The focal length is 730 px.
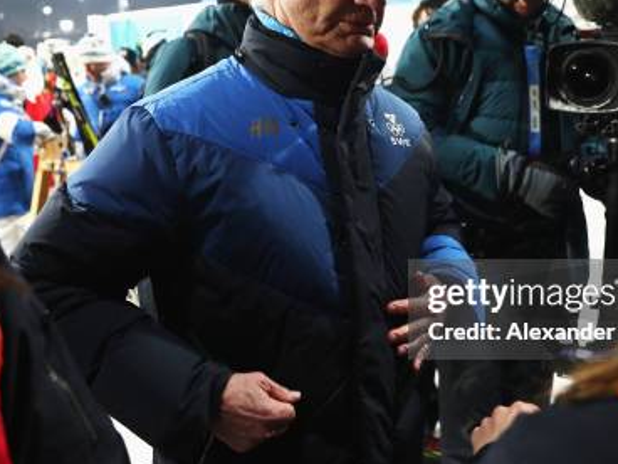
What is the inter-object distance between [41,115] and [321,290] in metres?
8.36

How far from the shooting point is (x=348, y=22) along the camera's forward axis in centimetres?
162

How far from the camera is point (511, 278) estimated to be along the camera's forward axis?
2.72m

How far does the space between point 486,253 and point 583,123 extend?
1.98ft

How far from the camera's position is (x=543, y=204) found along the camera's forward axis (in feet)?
8.41

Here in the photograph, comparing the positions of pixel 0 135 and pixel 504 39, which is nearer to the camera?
pixel 504 39

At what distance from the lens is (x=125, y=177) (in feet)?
4.73

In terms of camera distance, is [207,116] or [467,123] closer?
[207,116]

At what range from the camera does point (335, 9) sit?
161cm

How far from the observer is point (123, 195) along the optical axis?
144cm

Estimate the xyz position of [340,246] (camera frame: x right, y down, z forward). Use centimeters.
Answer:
(6, 3, 150)

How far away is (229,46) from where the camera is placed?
298 cm

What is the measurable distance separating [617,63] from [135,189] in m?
1.64

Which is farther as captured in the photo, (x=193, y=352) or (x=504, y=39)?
(x=504, y=39)

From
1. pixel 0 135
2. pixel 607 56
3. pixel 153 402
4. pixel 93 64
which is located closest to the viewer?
pixel 153 402

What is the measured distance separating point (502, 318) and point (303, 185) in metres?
1.06

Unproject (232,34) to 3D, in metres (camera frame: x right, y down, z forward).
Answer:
(-0.31, -0.81, 2.95)

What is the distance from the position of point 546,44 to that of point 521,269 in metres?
0.86

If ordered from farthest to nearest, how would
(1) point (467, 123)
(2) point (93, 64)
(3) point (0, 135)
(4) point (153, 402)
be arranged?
(2) point (93, 64), (3) point (0, 135), (1) point (467, 123), (4) point (153, 402)

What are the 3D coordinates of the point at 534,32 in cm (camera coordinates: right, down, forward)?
(87, -77, 278)

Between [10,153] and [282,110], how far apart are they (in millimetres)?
4455

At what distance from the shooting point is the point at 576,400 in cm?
69

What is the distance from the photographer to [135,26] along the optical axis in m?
15.8
